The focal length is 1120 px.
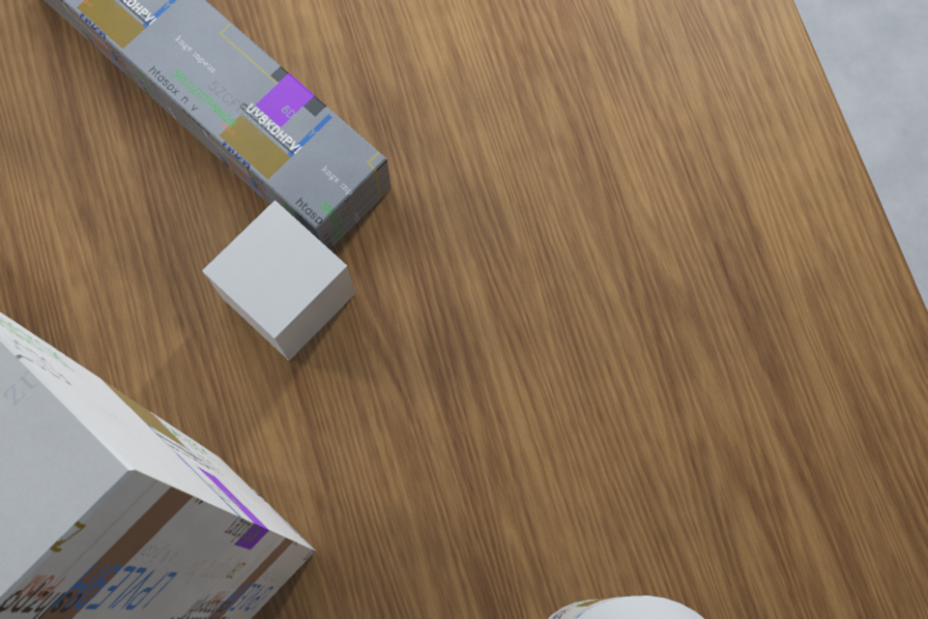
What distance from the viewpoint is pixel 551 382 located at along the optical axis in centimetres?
51.1

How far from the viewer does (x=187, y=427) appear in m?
0.504

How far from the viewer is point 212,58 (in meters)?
0.510

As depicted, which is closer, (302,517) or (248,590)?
(248,590)

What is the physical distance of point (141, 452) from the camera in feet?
0.812

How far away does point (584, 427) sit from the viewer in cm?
50.5

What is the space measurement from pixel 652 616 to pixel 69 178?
347 millimetres

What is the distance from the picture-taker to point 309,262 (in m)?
0.479

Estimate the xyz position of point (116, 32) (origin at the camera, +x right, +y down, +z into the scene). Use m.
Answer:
(-0.159, -0.126, 0.513)

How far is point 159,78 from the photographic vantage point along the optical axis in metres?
0.507

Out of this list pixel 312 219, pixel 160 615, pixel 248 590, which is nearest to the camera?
pixel 160 615

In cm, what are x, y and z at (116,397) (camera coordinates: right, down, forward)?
(-9.7, 2.5, 31.4)

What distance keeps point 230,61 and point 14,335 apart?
0.296 m

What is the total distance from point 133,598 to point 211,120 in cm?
27.0

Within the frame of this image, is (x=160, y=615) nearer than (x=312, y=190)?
Yes

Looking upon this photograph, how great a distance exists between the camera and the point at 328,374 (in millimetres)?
510

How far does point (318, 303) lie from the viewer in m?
0.484

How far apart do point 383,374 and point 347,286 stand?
0.044 m

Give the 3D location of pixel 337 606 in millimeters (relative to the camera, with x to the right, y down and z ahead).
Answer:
(-54, 128, 484)

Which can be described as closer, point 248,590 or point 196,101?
point 248,590

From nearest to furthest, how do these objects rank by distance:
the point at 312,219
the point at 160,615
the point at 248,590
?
1. the point at 160,615
2. the point at 248,590
3. the point at 312,219

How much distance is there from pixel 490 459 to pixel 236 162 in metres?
0.176

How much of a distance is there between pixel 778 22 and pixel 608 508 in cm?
25.6
